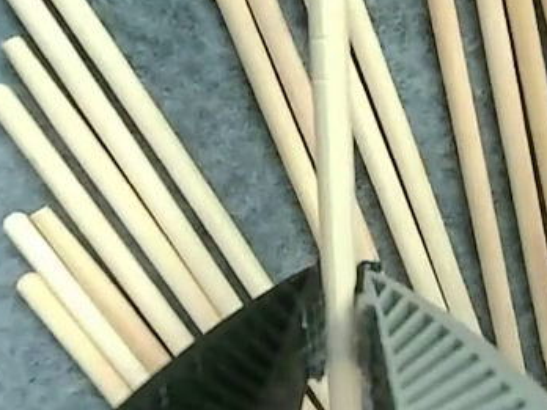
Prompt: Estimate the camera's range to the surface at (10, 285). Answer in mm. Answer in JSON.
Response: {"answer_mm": 162}

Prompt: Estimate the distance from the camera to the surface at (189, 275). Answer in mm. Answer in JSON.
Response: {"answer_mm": 159}

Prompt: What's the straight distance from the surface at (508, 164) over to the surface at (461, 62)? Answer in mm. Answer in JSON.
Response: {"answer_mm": 26}

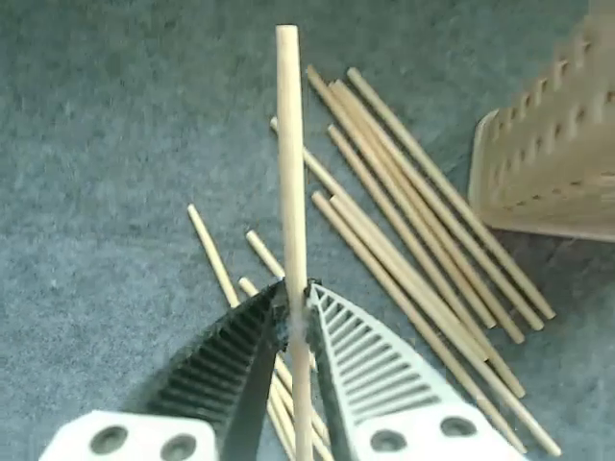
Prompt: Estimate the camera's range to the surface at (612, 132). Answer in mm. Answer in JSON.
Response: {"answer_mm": 138}

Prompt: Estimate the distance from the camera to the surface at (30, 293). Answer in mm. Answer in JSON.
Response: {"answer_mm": 262}

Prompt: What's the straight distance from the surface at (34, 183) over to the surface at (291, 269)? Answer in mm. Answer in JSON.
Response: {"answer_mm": 229}

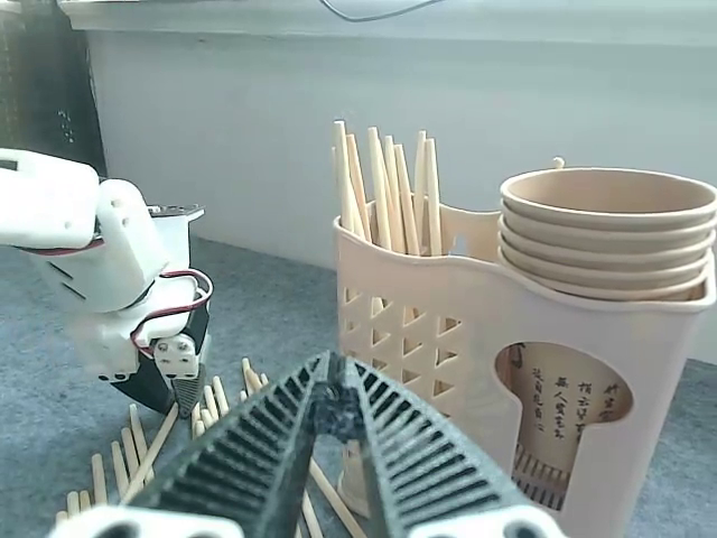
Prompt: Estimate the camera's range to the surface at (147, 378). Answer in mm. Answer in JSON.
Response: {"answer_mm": 305}

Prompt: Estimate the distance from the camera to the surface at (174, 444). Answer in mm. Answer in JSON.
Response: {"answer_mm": 314}

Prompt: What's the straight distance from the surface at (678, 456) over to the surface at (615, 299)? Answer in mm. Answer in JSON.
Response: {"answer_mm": 218}

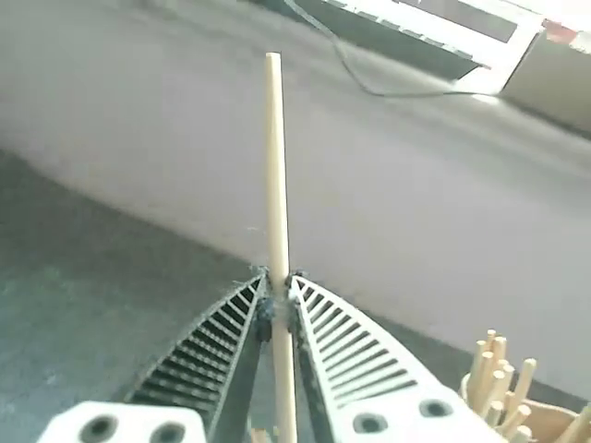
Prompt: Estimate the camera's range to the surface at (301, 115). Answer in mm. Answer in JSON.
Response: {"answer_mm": 418}

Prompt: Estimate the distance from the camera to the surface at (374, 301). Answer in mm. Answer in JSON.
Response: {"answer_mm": 500}

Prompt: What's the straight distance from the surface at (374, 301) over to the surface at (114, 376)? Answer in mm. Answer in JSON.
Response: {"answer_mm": 290}

